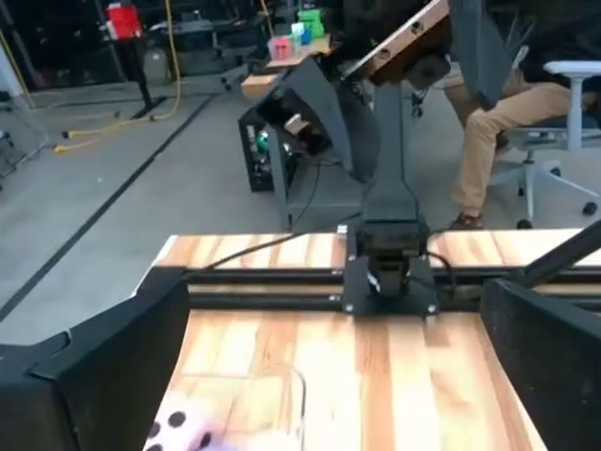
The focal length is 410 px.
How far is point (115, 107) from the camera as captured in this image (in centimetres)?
423.5

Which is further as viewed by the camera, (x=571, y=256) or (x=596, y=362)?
(x=571, y=256)

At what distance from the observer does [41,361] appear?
6.3cm

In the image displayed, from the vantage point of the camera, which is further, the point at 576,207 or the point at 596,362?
the point at 576,207

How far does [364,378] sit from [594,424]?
0.432m

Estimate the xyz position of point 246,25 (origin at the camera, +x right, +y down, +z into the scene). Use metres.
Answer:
(-0.498, -1.825, 3.712)

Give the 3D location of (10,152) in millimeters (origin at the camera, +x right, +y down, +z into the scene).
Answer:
(-2433, -615, 3394)

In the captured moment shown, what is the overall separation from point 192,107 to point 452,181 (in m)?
2.812

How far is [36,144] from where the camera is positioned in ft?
11.717

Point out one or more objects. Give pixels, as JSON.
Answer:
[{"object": "white office chair", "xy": [569, 119]}, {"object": "person", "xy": [501, 113]}]

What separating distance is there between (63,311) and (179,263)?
147.0 centimetres

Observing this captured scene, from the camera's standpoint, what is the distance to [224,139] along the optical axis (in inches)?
129.84

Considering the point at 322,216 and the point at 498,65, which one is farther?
the point at 322,216

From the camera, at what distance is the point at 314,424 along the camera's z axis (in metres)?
0.436

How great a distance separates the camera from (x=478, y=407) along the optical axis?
16.94 inches

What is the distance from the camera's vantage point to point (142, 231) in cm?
230.0

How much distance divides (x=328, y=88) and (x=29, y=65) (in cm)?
569.5

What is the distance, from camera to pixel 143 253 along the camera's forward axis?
2123mm
